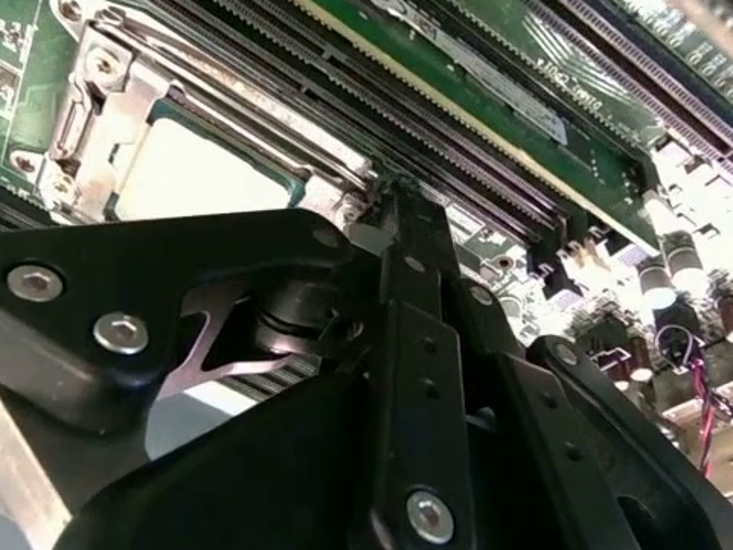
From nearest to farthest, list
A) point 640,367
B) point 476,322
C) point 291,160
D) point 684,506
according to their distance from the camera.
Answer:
1. point 684,506
2. point 476,322
3. point 291,160
4. point 640,367

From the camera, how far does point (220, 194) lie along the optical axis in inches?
6.30

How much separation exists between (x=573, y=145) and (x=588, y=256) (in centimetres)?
3.2

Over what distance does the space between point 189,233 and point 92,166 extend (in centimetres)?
8.3

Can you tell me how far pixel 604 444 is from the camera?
4.03 inches

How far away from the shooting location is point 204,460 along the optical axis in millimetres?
65

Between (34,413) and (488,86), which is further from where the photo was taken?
(488,86)

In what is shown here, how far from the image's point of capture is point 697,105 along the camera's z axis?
11.9cm

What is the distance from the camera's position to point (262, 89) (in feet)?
0.462

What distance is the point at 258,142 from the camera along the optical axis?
0.150 meters

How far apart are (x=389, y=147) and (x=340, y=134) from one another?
1.2cm

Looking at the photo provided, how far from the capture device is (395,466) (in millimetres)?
67

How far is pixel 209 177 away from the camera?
0.512 ft

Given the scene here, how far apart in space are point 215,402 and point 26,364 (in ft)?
0.589

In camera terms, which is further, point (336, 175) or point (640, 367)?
point (640, 367)

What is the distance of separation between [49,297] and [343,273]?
51 mm

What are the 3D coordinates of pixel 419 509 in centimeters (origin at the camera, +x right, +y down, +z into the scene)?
(0.6, 2.4, 6.4)

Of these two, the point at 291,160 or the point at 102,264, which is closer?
the point at 102,264

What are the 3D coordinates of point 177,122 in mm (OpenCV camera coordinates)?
(-46, -37, 146)

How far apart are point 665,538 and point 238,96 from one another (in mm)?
124

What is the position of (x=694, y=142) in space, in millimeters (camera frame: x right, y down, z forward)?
(68, -28, 124)

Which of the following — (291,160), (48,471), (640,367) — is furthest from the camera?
(640,367)

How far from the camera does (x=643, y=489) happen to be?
96mm
